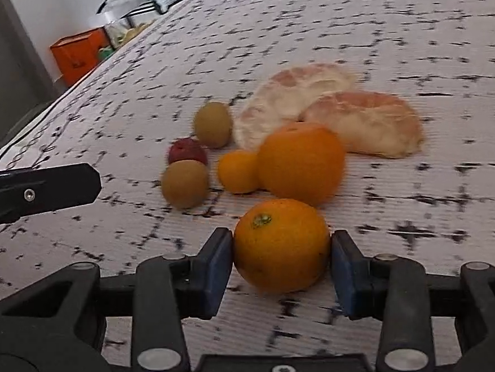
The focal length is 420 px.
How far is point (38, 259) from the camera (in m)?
0.219
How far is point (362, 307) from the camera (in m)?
0.095
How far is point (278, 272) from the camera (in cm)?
12.7
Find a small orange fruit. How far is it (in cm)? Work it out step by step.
Location: (238, 175)
Edge pixels: (235, 150), (240, 193)
Span in the image = √((240 − 235)² + (193 − 150)²) = 43 px
Real span ≈ 2.2 cm
Depth = focal length × real span / span in the image = 420 × 2.2 / 43 = 21.5 cm
